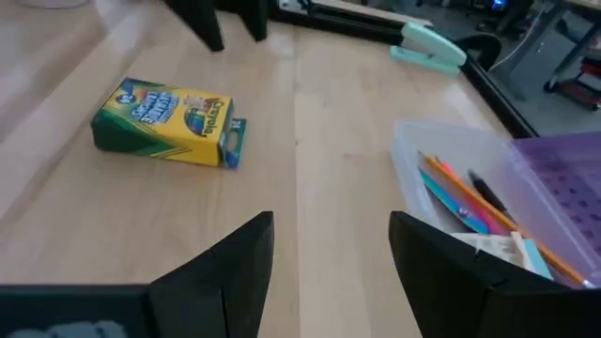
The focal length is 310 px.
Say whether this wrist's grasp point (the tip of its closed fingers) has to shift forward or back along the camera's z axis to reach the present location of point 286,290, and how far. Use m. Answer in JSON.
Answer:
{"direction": "forward", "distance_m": 0.092}

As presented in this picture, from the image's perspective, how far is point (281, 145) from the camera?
297 mm

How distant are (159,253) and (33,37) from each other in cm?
31.7

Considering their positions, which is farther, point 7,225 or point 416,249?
point 7,225

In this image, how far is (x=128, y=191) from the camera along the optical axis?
8.94 inches

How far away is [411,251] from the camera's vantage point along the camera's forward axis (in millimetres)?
87

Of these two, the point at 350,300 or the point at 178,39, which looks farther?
the point at 178,39

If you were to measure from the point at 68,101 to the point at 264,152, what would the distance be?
0.19m

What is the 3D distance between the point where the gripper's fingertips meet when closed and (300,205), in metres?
0.14

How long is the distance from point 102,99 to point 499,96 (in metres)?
0.51

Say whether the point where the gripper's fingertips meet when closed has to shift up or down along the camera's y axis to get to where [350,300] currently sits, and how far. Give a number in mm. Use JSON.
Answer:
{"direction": "down", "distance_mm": 70}

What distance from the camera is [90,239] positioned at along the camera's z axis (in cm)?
19.7

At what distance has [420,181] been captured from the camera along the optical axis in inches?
9.73

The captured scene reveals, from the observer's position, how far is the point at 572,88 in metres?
2.68

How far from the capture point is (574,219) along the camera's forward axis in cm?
29.2

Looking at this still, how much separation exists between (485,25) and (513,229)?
4.13 metres

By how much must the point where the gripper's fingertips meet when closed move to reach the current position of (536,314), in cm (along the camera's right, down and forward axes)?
(2.6, 0.4, -6.2)

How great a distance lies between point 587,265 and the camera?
227mm

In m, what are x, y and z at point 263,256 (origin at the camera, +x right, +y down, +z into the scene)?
(-0.011, 0.024, 0.086)

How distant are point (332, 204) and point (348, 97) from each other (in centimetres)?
17.8

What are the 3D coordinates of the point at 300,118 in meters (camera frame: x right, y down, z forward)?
(-0.002, -0.057, 0.333)

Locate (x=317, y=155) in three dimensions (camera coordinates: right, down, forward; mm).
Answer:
(16, -15, 299)

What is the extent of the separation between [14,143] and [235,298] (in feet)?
0.90

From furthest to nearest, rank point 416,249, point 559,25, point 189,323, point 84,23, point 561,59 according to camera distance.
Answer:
point 561,59
point 559,25
point 84,23
point 416,249
point 189,323

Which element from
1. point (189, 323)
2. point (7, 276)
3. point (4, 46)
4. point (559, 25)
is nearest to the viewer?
point (189, 323)

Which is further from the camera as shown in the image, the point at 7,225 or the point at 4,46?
the point at 4,46

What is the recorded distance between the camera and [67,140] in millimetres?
248
